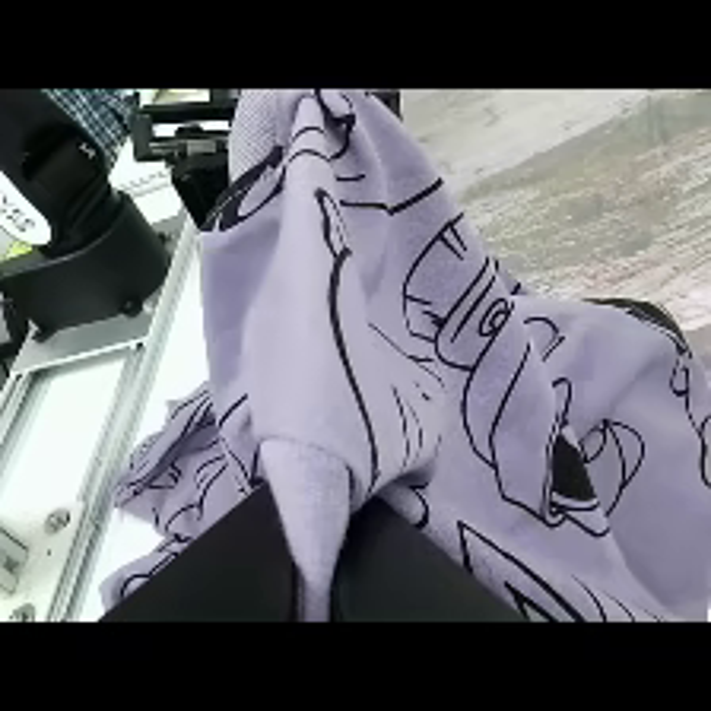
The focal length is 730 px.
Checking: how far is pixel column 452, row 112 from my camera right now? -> ~72.2 cm
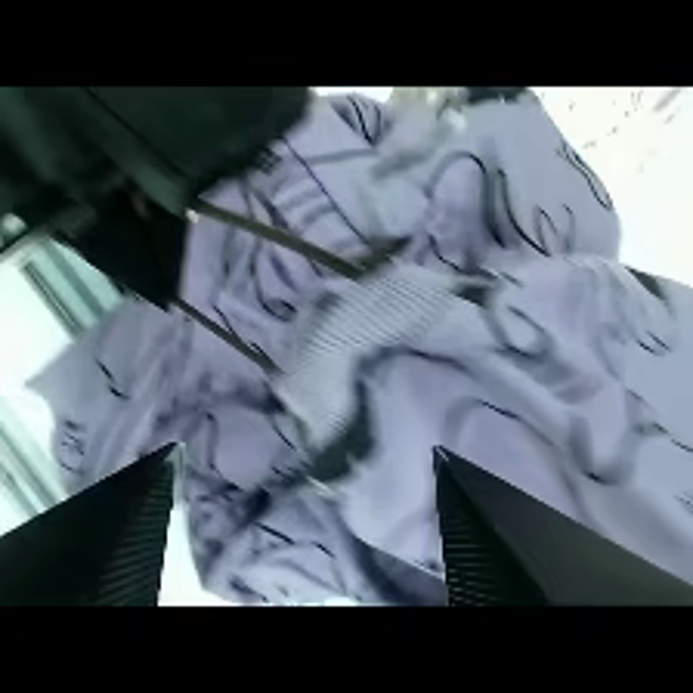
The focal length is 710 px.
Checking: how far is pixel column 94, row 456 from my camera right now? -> ~44.5 cm
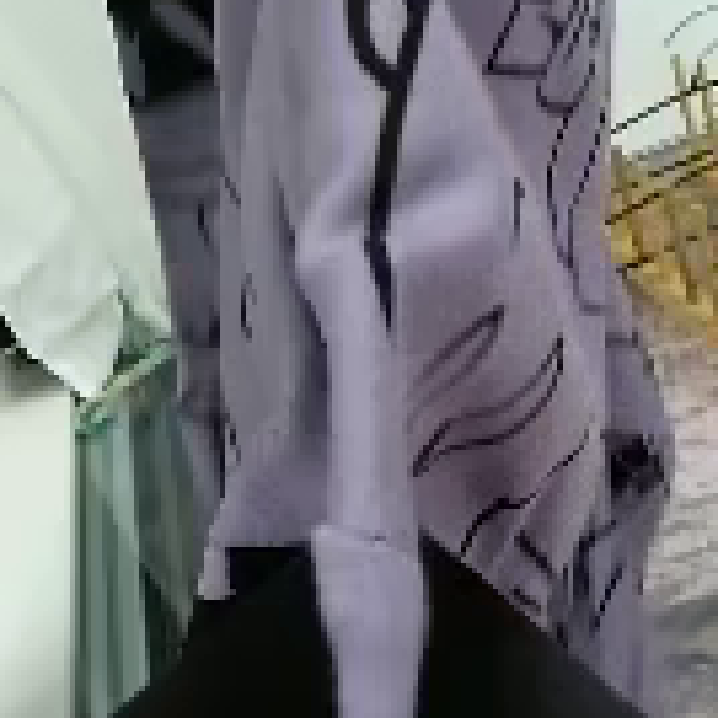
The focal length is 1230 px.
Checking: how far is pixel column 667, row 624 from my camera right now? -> ~60.2 cm
